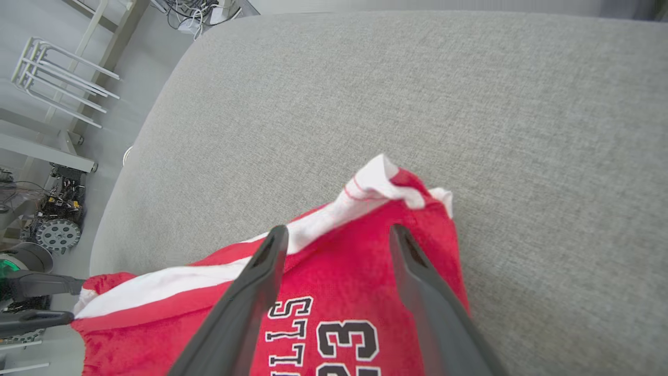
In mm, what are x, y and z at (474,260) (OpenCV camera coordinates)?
(66, 25, 119)

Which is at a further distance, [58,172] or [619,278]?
[58,172]

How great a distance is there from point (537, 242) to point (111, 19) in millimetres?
2800

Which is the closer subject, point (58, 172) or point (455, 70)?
point (455, 70)

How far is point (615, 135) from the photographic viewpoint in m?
0.107

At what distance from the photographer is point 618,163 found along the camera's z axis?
0.103 meters

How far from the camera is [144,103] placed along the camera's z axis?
1.489 m

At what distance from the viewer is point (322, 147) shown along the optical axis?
0.595 feet

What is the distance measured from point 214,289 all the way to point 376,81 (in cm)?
17.5

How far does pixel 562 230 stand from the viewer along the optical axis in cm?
10.5

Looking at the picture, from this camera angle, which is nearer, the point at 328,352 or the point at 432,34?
the point at 328,352

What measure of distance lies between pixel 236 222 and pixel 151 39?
2.225 meters

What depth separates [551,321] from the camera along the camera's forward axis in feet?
0.316

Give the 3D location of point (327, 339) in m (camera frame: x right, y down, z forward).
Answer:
(-0.003, 0.062, 0.119)

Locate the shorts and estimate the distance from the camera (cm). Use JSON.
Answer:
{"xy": [365, 293], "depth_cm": 12.2}

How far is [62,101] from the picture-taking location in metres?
1.623

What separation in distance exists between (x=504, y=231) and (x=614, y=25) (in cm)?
12.5

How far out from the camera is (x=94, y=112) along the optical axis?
174.1 cm

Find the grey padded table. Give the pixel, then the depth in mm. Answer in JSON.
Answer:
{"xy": [470, 105], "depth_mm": 148}
